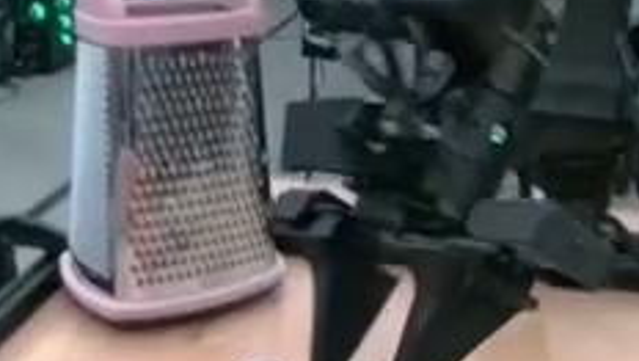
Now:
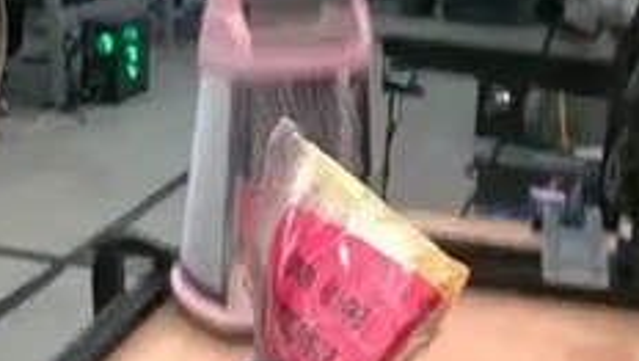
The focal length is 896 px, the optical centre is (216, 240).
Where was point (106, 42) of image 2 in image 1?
[37, 10]
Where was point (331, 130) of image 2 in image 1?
[224, 99]
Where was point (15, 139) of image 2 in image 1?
out of view
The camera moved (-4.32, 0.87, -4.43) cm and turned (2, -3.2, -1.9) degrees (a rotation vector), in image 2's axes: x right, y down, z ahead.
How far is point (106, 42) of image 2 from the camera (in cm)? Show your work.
Same point in image 1: (37, 10)
Lens distortion: small
Without the rotation = (37, 10) rotated by (-2, 3.2, 1.9) degrees = (97, 40)
Parallax in x = 97 - 106 = -9 px, too small to triangulate
Depth ~ 493.2 cm
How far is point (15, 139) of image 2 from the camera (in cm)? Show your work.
Same point in image 1: out of view, so can't triangulate
Depth ~ 434.6 cm
